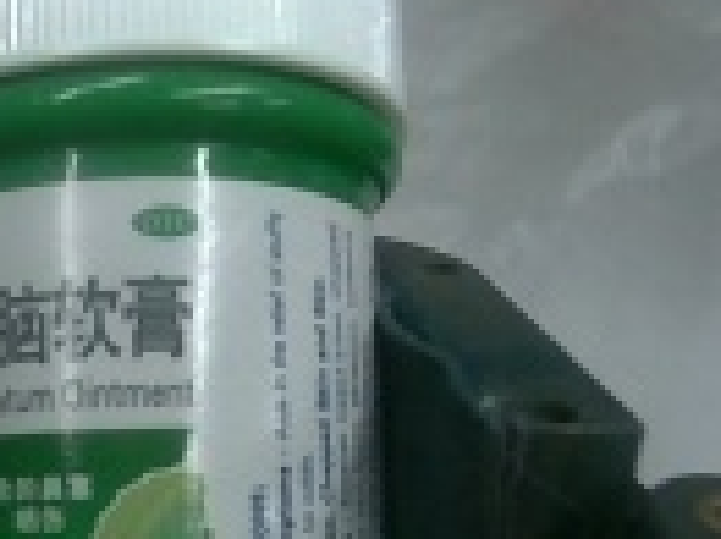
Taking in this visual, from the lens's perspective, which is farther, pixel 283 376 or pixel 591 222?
pixel 591 222

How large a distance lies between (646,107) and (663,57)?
0.046 feet

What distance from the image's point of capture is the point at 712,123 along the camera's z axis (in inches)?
10.05

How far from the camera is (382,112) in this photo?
0.334 feet

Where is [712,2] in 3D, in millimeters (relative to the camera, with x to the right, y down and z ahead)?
(68, -53, 273)

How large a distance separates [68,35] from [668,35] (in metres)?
0.20

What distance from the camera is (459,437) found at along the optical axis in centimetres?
8.8

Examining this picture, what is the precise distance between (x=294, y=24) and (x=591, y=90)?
6.52 inches

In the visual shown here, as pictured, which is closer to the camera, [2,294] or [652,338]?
[2,294]

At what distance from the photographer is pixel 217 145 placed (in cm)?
9.1

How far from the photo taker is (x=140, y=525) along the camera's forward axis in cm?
8.3

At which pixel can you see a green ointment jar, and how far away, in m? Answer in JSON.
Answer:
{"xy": [145, 382], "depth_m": 0.085}

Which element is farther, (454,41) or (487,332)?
(454,41)

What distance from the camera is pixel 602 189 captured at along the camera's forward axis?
238 millimetres

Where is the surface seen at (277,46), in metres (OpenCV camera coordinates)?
(-0.006, -0.016, 0.091)

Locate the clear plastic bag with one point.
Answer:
(718, 140)

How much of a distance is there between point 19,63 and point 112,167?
10 millimetres

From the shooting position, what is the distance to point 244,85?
0.09m

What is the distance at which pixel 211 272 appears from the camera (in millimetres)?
89
